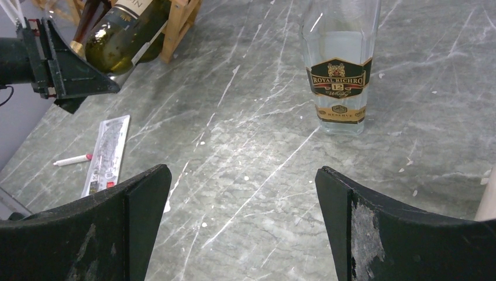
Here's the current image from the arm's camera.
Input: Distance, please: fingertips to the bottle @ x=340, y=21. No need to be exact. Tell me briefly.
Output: approx 156 millimeters
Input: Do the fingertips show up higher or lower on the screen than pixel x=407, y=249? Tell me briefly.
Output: The fingertips are higher in the shot.
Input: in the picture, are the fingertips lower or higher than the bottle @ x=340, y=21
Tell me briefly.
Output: The fingertips are lower in the picture.
